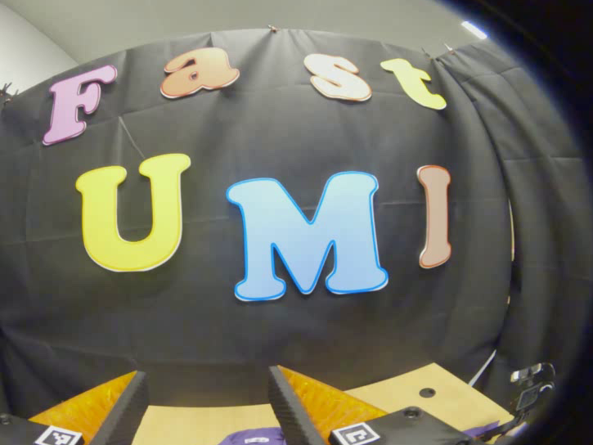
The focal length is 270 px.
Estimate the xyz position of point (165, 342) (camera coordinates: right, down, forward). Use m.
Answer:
(-0.336, 0.373, 0.565)

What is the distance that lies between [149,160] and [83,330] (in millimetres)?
658

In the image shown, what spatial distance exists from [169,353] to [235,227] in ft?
1.447

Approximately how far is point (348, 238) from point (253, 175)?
1.064 feet

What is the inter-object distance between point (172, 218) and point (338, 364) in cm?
68.4

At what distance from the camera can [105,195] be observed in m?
0.637

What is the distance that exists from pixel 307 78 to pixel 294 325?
36.60 inches

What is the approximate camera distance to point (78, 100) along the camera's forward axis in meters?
0.687

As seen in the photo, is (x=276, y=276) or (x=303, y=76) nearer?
(x=276, y=276)

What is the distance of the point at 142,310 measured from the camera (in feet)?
1.888

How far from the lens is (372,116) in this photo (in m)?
0.814

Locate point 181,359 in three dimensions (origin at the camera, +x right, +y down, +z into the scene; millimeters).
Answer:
(-287, 426, 561)

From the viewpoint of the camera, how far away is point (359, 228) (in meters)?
0.697

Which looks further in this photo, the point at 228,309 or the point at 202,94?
the point at 202,94

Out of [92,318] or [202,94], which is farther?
[202,94]

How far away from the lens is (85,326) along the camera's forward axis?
1.721ft

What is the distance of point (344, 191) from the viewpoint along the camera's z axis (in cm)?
71.8

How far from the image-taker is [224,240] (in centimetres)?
65.5

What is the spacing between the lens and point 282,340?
2.039 ft

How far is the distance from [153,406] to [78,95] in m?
1.406

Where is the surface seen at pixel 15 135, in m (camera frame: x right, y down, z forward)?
(-1.164, -0.532, 0.569)
